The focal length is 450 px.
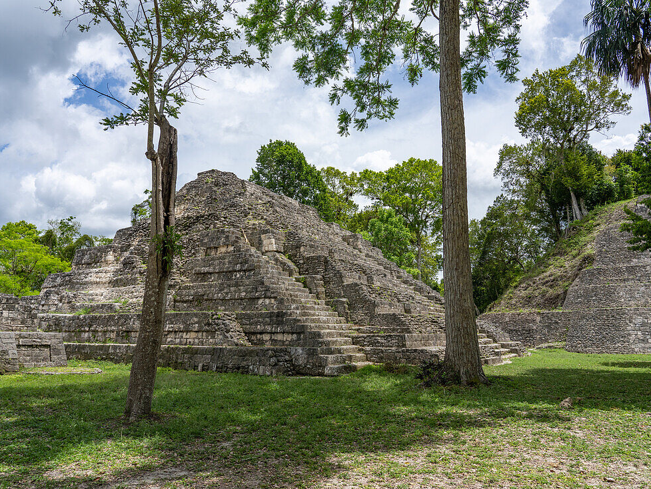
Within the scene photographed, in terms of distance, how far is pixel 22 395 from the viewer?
7007 mm

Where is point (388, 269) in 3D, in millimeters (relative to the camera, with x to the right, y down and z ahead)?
(2657, 1069, 18788)

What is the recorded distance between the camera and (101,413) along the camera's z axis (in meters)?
5.88

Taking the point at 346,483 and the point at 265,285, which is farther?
the point at 265,285

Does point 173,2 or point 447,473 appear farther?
point 173,2

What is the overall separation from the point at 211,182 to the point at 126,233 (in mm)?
3987

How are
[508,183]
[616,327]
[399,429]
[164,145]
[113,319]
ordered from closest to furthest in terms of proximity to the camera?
[399,429] → [164,145] → [113,319] → [616,327] → [508,183]

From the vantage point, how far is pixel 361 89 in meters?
11.5

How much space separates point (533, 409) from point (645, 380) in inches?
176

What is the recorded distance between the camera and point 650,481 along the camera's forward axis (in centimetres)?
348

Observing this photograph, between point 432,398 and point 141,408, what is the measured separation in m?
4.22

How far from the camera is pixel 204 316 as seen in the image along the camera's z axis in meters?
11.6

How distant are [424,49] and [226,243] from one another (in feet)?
26.5

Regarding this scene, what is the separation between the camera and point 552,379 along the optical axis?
910 centimetres

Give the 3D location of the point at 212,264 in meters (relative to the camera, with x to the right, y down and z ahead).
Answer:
(-3.43, 0.61, 13.48)

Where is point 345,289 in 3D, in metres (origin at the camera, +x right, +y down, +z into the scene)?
(0.59, 1.35, 13.28)

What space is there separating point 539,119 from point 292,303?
24.7m

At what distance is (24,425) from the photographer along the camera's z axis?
17.0ft

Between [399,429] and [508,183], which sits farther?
[508,183]

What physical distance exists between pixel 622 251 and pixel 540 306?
15.6 feet

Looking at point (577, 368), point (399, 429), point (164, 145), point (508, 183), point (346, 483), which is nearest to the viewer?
point (346, 483)

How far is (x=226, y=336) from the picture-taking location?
11110 mm

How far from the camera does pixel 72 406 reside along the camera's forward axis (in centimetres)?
635
